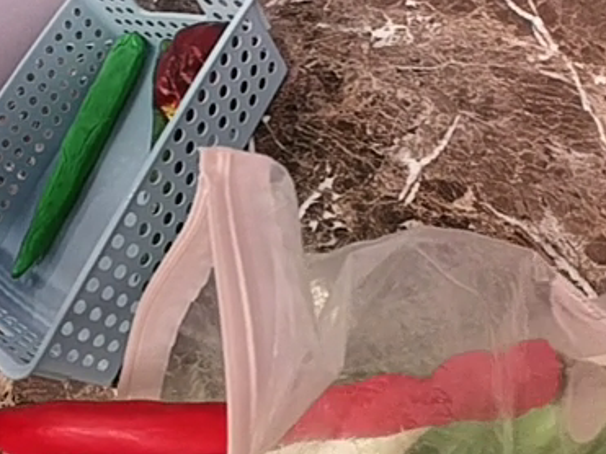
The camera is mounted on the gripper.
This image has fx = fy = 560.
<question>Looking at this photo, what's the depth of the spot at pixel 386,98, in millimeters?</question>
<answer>about 375 millimeters</answer>
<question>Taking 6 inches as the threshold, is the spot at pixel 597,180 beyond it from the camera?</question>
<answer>yes</answer>
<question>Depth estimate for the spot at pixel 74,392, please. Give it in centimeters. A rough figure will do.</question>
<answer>about 36 centimeters</answer>
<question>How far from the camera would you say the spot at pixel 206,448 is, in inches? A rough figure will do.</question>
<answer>about 6 inches</answer>
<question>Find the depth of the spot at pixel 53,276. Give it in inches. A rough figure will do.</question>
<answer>about 16 inches</answer>
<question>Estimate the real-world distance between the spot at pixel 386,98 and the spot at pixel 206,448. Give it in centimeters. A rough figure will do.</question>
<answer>about 28 centimeters</answer>
